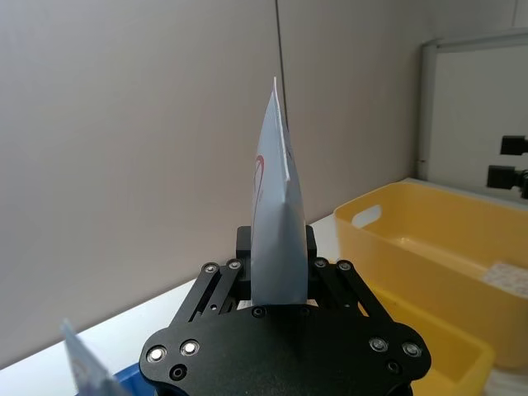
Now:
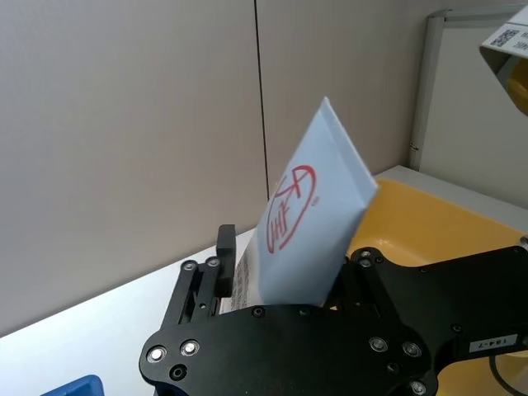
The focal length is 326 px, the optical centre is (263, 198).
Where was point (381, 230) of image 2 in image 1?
[402, 229]
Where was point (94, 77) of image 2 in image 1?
[155, 102]
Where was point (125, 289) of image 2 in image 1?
[173, 294]
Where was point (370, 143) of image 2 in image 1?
[380, 158]
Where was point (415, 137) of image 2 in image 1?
[420, 151]
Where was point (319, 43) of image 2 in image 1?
[332, 70]
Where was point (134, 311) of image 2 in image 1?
hidden
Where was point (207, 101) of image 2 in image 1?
[242, 121]
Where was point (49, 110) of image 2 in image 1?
[121, 129]
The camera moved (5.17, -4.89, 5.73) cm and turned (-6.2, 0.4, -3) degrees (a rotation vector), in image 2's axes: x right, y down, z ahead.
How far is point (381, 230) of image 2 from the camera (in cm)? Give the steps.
Same point in image 1: (402, 229)
Lens distortion: small
With the camera's turn undone = (402, 229) rotated by (6.2, -0.4, 3) degrees = (398, 201)
Parallax in y = 201 - 230 = -29 px
Pixels from centre = 201 - 198 = 3 px
Depth = (focal length × move down - pixels from centre × move ahead) / parallax = (326 × (-4.89) - 3 × 5.73) / (-29) = (-1594.14 - 17.19) / (-29) = -1611.33 / (-29) = 55.6 cm
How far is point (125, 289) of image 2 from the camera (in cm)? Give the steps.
Same point in image 1: (173, 294)
Lens distortion: small
With the camera's turn undone = (173, 294) rotated by (6.2, -0.4, 3) degrees = (169, 252)
Parallax in x = 169 - 125 = 44 px
Pixels from centre = 169 - 263 = -94 px
Depth = (focal length × move right - pixels from centre × move ahead) / parallax = (326 × 5.17 - (-94) × 5.73) / 44 = (1685.42 - (-538.62)) / 44 = 2224.04 / 44 = 50.5 cm
